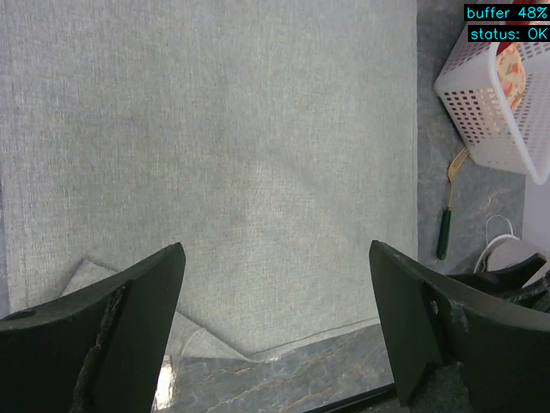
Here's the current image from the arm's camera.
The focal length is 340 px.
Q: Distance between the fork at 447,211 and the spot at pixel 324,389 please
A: 13.6 in
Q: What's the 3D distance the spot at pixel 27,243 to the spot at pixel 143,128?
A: 4.7 in
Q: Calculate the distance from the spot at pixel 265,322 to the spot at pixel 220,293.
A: 2.6 in
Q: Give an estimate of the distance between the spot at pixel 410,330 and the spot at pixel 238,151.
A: 10.3 in
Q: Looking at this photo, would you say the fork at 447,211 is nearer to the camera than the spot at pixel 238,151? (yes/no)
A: no
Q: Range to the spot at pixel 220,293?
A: 12.8 in
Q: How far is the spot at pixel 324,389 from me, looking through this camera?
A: 16.2 in
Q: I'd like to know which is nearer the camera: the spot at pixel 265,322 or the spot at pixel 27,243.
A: the spot at pixel 27,243
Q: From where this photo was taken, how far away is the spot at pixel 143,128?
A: 11.1 in
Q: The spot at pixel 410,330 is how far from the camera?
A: 4.1 in
